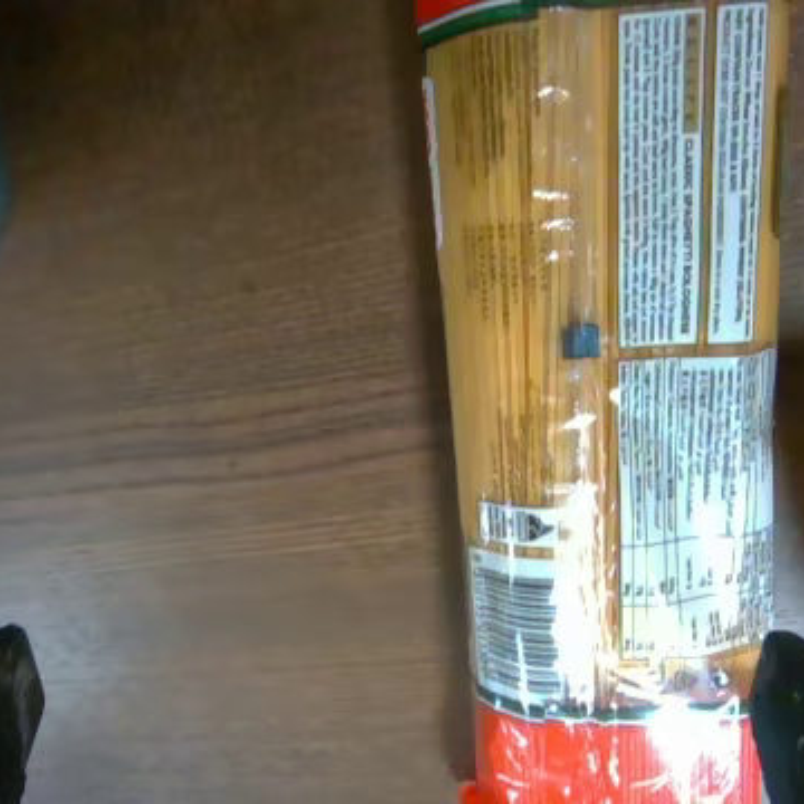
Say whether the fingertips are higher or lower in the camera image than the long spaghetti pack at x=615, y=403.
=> lower
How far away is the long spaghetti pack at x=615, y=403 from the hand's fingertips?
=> ~104 mm
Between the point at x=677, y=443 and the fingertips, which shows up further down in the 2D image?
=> the fingertips
